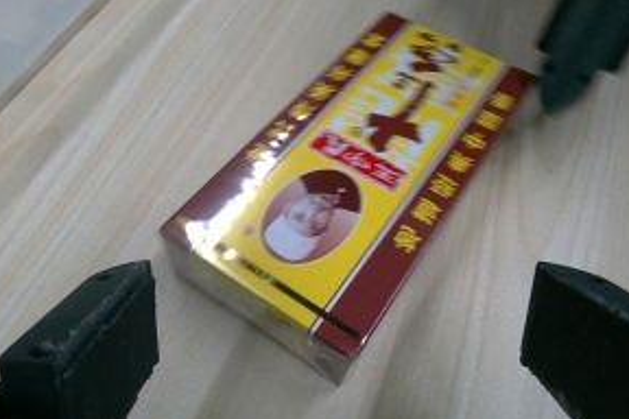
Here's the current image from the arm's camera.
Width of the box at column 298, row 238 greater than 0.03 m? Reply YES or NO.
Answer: YES.
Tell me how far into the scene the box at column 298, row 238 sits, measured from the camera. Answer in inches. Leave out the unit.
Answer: 4.8
